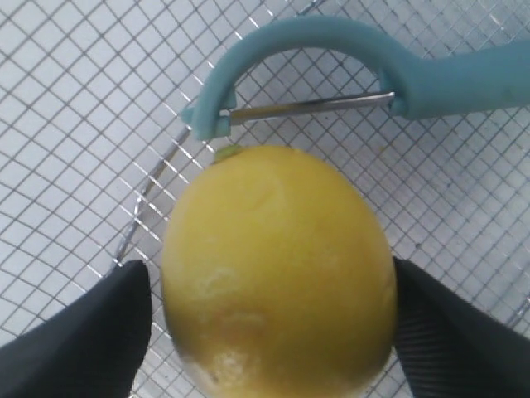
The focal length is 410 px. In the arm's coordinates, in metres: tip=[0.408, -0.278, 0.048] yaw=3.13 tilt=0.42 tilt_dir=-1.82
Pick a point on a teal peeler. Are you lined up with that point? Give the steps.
Teal peeler: pixel (397, 70)
Going straight down, the gripper lands at: (269, 289)
Gap right in the picture: about 0.037 m
Gap up in the picture: about 0.064 m
Picture right, in the arm's axes = (cos(yaw), sin(yaw)) = (cos(3.13), sin(3.13)) = (-1.000, 0.012)
Picture up, in the arm's axes = (-sin(yaw), cos(yaw)) = (-0.012, -1.000)
Move = gap right * picture right + gap up * picture up = 0.037 * (-1.000, 0.012) + 0.064 * (-0.012, -1.000) = (-0.038, -0.064) m
Target = tip + move = (0.408, -0.278) + (-0.038, -0.064) = (0.370, -0.342) m
Length of the move = sqrt((-0.038)^2 + (-0.064)^2) = 0.074 m
Lined up (within 0.02 m)? 0.074 >= 0.02, so no
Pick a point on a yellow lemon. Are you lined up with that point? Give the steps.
Yellow lemon: pixel (278, 273)
Going straight down, the gripper lands at: (269, 289)
Gap right in the picture: about -0.002 m
Gap up in the picture: about 0.012 m
Picture right, in the arm's axes = (cos(yaw), sin(yaw)) = (cos(3.13), sin(3.13)) = (-1.000, 0.012)
Picture up, in the arm's axes = (-sin(yaw), cos(yaw)) = (-0.012, -1.000)
Move = gap right * picture right + gap up * picture up = -0.002 * (-1.000, 0.012) + 0.012 * (-0.012, -1.000) = (0.002, -0.012) m
Target = tip + move = (0.408, -0.278) + (0.002, -0.012) = (0.410, -0.290) m
Length of the move = sqrt(0.002^2 + (-0.012)^2) = 0.012 m
Lined up (within 0.02 m)? 0.012 < 0.02, so yes
